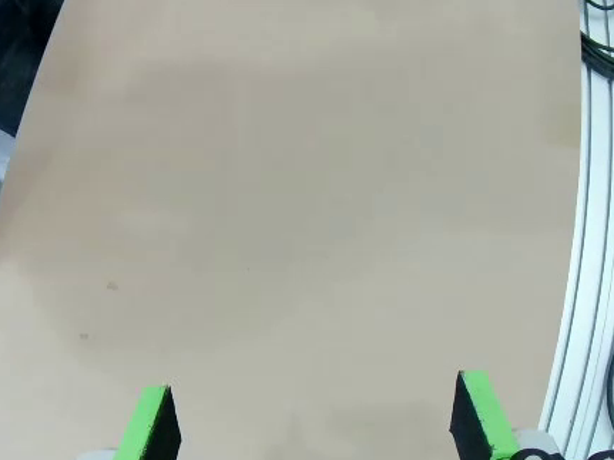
Query: Need to know the nearer one: point (537, 417) or point (44, 63).
A) point (537, 417) B) point (44, 63)
Result: A) point (537, 417)
Query: Camera-to-point (244, 63) range?
A) 484 millimeters B) 270 millimeters C) 867 millimeters
Result: A) 484 millimeters
Query: What's the depth to point (201, 378)?
A) 438 millimeters B) 236 millimeters C) 812 millimeters
Result: A) 438 millimeters
Query: depth of point (445, 241)
A) 420 millimeters B) 287 millimeters
Result: A) 420 millimeters
Query: Give the depth of point (47, 201) relative to the camera.
A) 501 millimeters B) 762 millimeters
Result: A) 501 millimeters
Query: What depth does the camera see point (161, 6) at?
A) 756 millimeters B) 519 millimeters C) 1100 millimeters
Result: B) 519 millimeters
